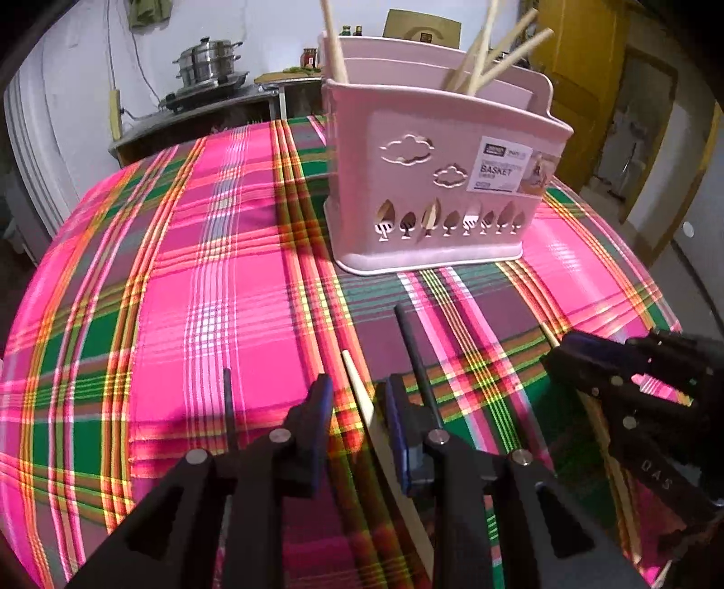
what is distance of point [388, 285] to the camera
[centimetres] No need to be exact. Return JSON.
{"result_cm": 16}
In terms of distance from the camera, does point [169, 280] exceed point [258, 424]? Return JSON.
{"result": true}
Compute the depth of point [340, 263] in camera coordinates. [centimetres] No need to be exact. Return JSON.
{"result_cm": 17}
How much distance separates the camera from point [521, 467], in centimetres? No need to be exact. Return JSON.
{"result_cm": 6}
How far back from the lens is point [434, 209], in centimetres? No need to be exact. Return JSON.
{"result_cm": 14}
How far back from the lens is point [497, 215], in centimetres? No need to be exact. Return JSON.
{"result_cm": 16}
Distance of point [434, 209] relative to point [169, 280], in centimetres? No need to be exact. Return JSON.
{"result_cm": 18}
